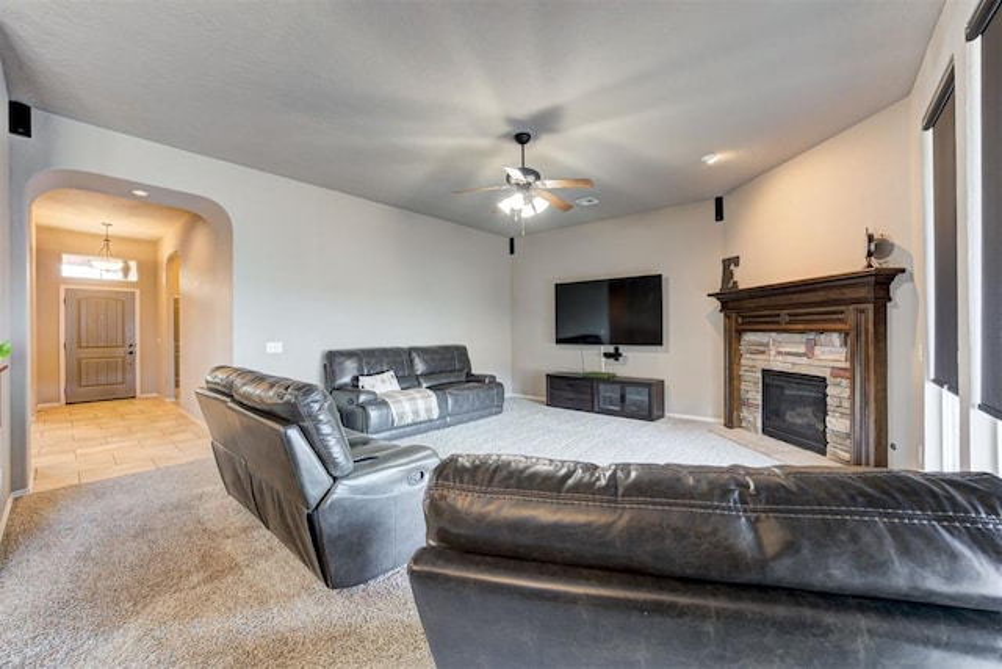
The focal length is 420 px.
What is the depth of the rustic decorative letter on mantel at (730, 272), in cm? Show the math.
Opposite edges: (731, 256), (729, 289)
True span ≈ 38.7 cm
Span in pixels = √((731 - 729)² + (289 - 256)²) = 33 px
Distance = focal length × true span / span in pixels = 420 × 38.7 / 33 = 492.5 cm
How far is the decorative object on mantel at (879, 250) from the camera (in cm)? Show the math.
Opposite edges: (867, 228), (867, 268)
True span ≈ 30.3 cm
Span in pixels = 268 - 228 = 40 px
Distance = focal length × true span / span in pixels = 420 × 30.3 / 40 = 318.1 cm
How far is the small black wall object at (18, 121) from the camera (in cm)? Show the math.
Opposite edges: (20, 101), (20, 136)
True span ≈ 24.6 cm
Span in pixels = 136 - 101 = 35 px
Distance = focal length × true span / span in pixels = 420 × 24.6 / 35 = 295.2 cm
